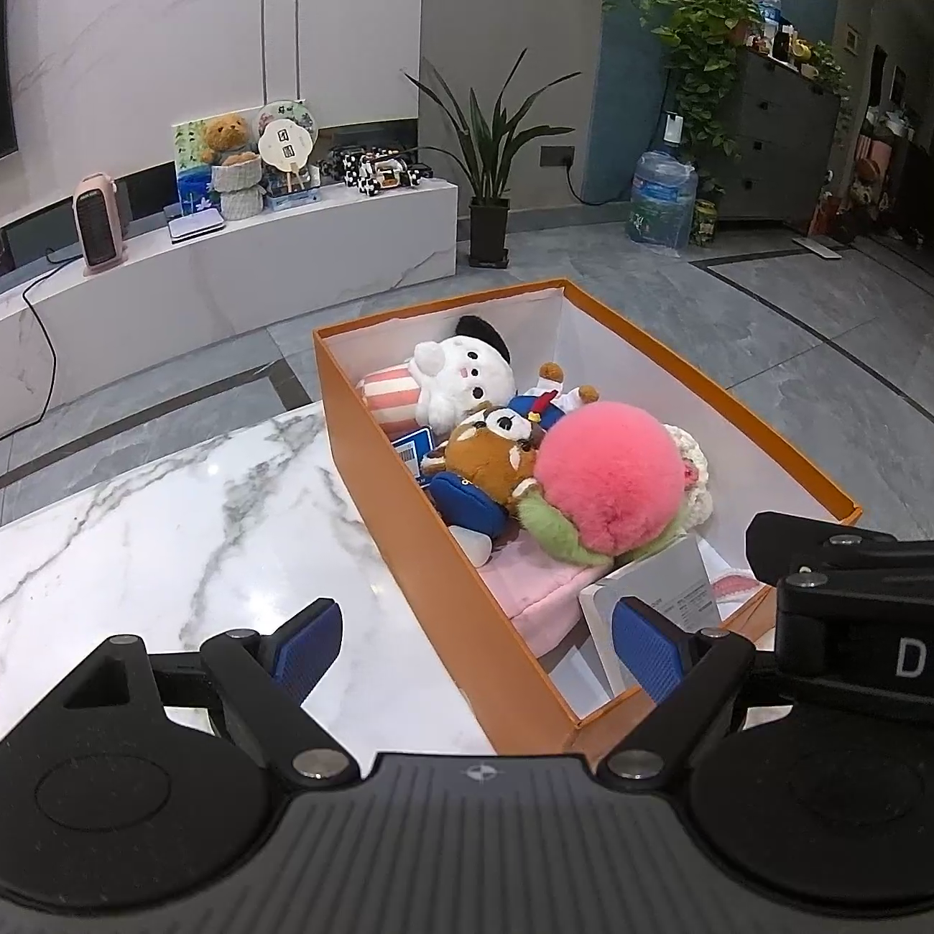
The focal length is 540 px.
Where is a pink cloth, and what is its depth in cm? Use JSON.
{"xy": [542, 596], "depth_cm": 26.1}
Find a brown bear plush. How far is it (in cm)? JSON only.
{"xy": [483, 452], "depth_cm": 29.2}
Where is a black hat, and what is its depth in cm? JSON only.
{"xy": [487, 335], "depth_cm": 37.8}
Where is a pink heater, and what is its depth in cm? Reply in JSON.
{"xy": [100, 223], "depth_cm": 90.7}
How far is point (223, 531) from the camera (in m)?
0.360
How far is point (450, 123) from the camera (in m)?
1.498
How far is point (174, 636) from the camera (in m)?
0.296
